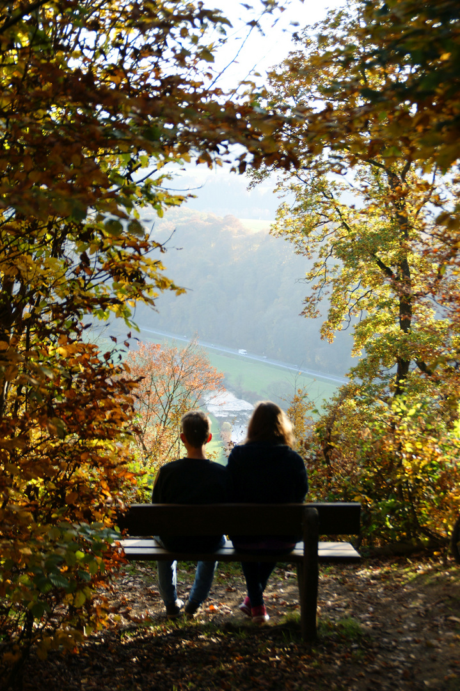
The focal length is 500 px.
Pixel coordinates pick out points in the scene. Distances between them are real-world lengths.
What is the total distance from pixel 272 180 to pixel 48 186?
18042 millimetres

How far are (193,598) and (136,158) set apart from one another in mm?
2605

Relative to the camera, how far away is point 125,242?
2.26 metres

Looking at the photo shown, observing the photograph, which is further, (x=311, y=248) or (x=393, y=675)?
(x=311, y=248)

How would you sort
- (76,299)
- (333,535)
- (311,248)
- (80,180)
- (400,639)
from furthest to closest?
1. (311,248)
2. (333,535)
3. (400,639)
4. (76,299)
5. (80,180)

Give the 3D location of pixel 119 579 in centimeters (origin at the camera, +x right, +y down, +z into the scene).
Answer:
(-97, 208, 441)

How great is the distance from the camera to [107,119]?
1.63 m

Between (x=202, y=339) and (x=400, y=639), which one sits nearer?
(x=400, y=639)

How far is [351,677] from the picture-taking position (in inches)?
91.2

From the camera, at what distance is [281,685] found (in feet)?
7.54

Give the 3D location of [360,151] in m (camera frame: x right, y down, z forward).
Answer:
(0.47, -0.70, 1.81)

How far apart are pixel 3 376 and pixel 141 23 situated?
4.91 ft

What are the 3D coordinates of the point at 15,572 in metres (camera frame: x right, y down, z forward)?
(-0.88, 0.93, 2.05)

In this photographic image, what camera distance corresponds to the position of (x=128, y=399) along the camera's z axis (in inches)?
85.9

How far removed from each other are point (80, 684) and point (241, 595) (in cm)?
184

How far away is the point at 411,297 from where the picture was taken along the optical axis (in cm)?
836

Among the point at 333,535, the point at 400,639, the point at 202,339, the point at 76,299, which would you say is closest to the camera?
the point at 76,299

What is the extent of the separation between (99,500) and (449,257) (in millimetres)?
2069

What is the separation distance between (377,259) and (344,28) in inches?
391

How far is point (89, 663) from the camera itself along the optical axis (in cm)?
256

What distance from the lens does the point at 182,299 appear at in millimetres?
76125

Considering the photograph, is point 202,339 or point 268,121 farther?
point 202,339

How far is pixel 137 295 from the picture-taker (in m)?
2.38
